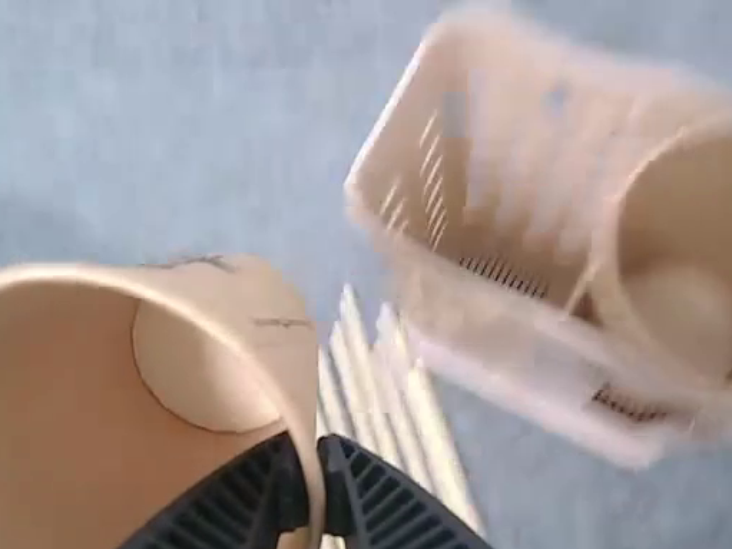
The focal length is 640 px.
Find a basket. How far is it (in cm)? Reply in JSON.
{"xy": [509, 179], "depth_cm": 26.5}
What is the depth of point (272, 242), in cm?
37.0
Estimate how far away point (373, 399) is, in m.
0.342
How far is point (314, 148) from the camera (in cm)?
38.0
